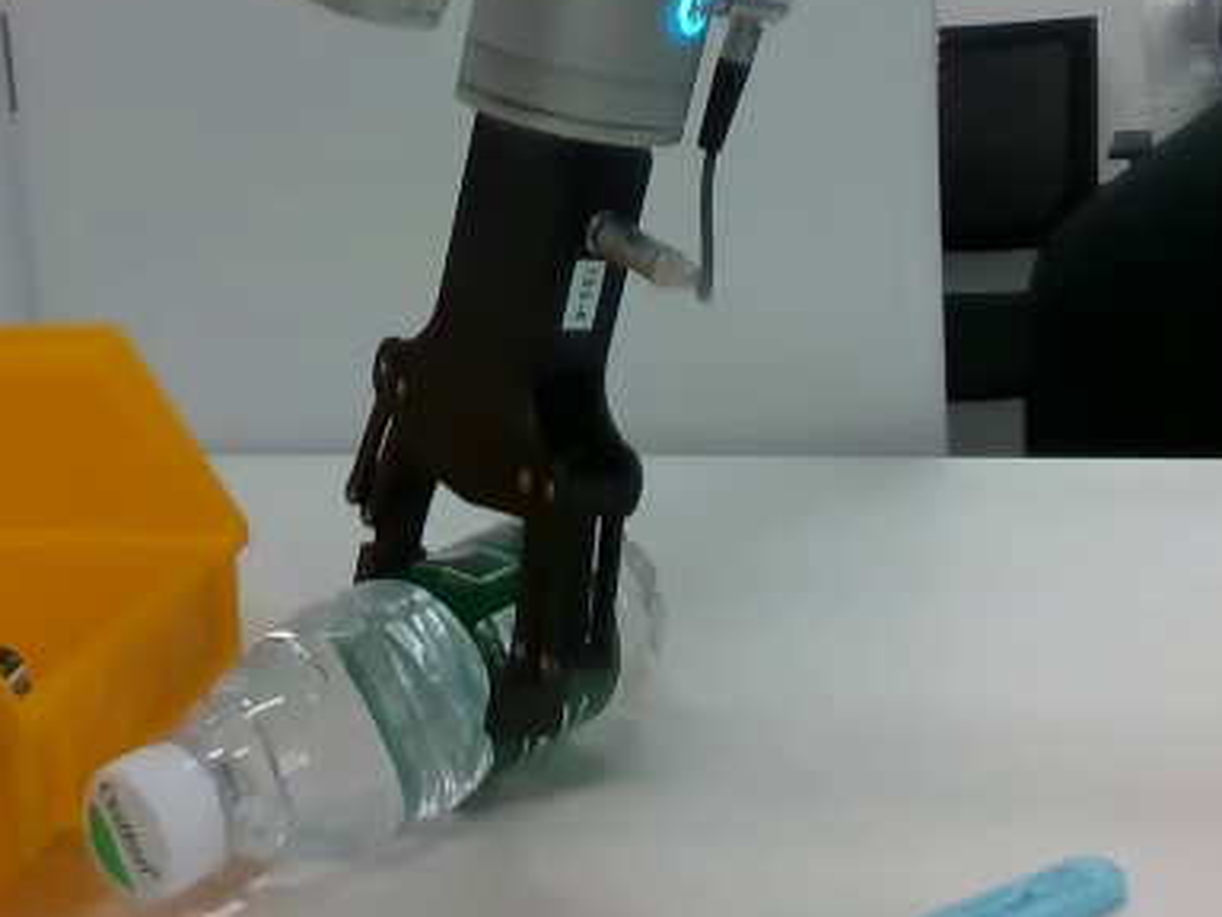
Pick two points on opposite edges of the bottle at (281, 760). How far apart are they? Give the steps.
Actual span ≈ 10.9 cm
Endpoints: (96, 853), (506, 648)
Span in the image = √((506 − 96)² + (853 − 648)²) = 458 px
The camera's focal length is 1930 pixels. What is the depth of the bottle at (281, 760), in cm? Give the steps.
Depth = focal length × actual span ÷ span in the image = 1930 × 10.9 ÷ 458 = 45.9 cm
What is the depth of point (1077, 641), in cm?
57.0
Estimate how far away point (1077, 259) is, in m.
1.11
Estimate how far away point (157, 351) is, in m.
0.86
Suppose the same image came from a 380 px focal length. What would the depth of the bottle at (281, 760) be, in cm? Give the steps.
Depth = focal length × actual span ÷ span in the image = 380 × 10.9 ÷ 458 = 9.0 cm
